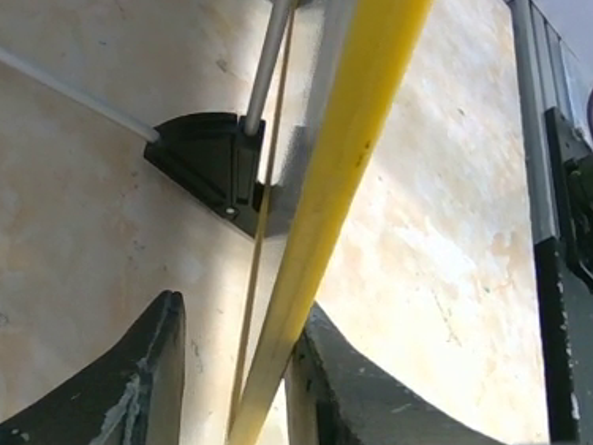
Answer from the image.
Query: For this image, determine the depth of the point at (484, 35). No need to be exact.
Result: It's 62 cm away.
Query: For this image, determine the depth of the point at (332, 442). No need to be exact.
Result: It's 8 cm away.
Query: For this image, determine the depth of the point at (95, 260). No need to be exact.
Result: It's 21 cm away.
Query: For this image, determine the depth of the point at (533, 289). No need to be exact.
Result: It's 46 cm away.
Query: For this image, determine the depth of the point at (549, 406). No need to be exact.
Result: It's 43 cm away.
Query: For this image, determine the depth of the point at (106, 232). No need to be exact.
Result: It's 22 cm away.
